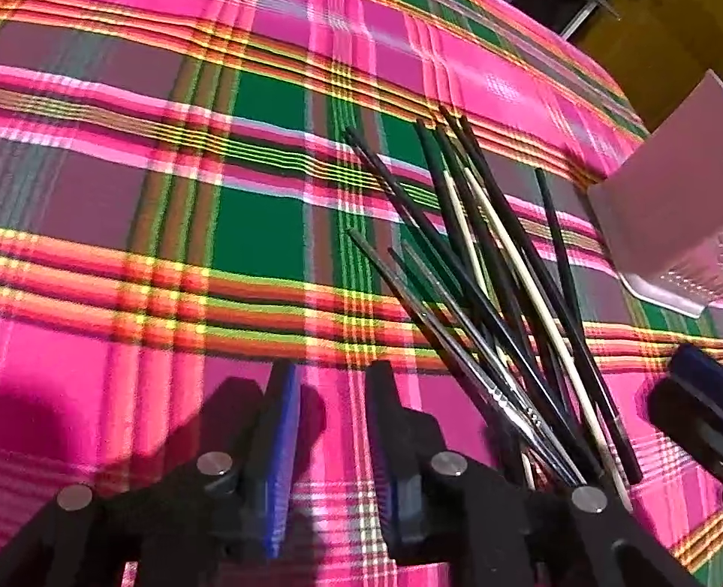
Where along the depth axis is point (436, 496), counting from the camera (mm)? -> 78 mm
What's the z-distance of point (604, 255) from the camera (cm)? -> 28.3 cm
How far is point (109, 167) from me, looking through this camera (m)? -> 0.146 m
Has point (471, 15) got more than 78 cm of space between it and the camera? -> no
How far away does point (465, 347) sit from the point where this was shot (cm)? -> 19.0 cm
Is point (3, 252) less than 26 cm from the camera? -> yes
